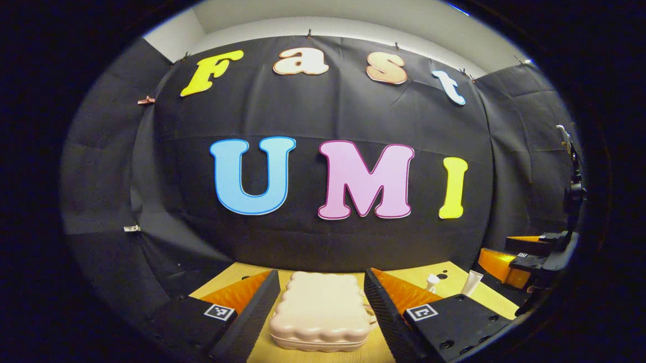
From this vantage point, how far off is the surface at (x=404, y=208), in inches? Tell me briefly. 25.9 inches from the camera.
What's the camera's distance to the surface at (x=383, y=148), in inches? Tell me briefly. 26.1 inches or so.
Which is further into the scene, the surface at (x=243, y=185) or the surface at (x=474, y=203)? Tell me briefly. The farther one is the surface at (x=474, y=203).
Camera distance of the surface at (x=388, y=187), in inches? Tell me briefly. The camera is 25.8 inches from the surface at (x=388, y=187).
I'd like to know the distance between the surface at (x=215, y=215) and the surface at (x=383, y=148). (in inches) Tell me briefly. Estimated: 29.7 inches.
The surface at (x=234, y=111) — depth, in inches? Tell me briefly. It's about 23.7 inches away.
